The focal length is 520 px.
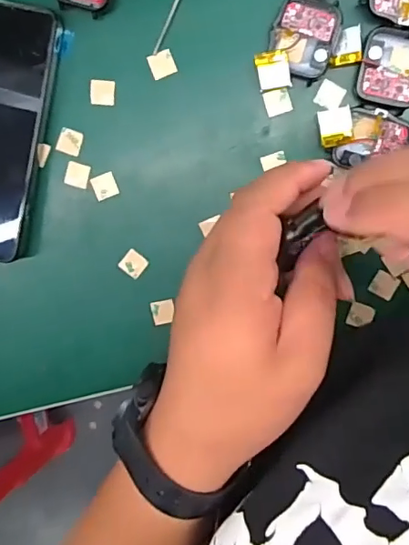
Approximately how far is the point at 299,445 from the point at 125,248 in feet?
0.533

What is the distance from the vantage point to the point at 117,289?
357 mm

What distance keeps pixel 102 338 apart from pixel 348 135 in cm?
21.0

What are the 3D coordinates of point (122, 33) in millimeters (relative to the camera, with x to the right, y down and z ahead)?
(-52, -152, 315)

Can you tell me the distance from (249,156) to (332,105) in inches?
2.34

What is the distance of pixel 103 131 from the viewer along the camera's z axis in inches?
13.11

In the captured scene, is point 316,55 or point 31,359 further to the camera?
point 31,359

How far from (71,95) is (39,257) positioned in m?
0.113

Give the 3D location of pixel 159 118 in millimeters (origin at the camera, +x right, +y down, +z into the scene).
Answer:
(-29, -100, 327)

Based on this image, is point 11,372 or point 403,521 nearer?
point 403,521

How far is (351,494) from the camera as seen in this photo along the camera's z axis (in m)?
0.251

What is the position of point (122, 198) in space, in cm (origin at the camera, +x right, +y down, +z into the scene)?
(-5.3, -5.1, 34.1)

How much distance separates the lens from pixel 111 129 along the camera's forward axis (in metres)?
0.332

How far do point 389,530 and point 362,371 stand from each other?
0.089 m

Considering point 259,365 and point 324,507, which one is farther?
point 324,507

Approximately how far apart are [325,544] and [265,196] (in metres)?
0.151

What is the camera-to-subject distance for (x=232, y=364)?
22.4 centimetres

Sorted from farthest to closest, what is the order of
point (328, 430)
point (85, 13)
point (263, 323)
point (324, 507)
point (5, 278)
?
point (5, 278)
point (85, 13)
point (328, 430)
point (324, 507)
point (263, 323)

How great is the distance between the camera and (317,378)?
0.240 metres

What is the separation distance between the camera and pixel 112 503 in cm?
32.8

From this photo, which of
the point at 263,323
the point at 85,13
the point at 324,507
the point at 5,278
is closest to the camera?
the point at 263,323

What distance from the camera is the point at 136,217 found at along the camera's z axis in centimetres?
34.3

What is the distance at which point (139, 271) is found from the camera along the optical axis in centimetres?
35.1
